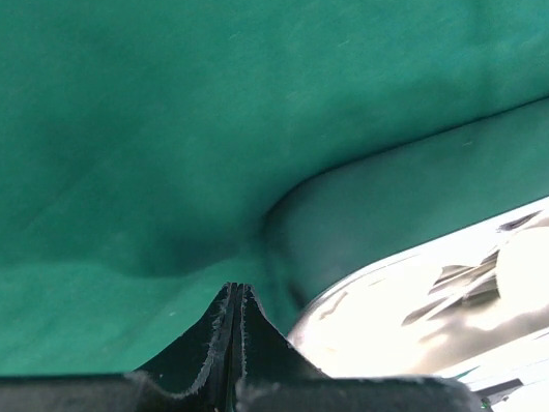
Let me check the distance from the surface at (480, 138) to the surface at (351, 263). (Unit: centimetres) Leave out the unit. 6.9
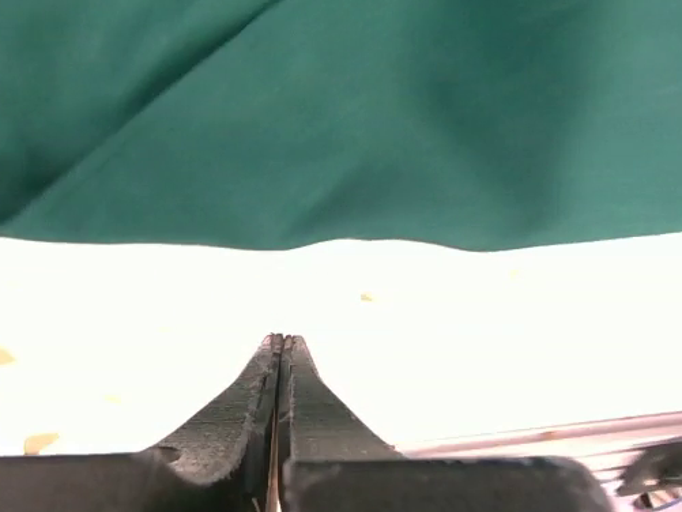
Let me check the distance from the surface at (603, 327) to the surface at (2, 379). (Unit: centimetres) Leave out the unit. 30.8
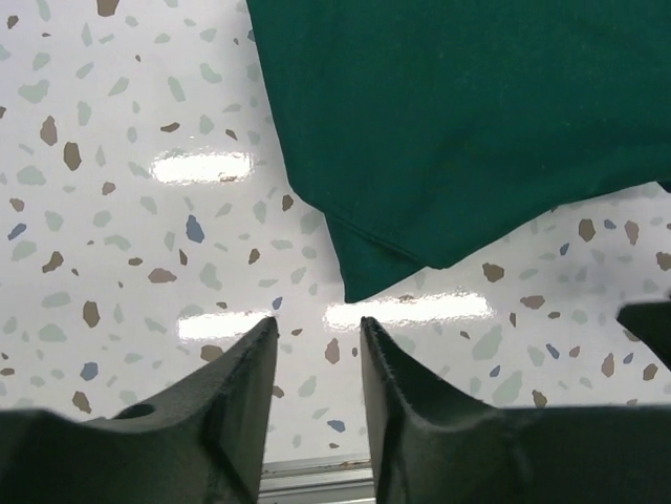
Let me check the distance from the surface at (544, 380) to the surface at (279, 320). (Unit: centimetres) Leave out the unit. 23.0
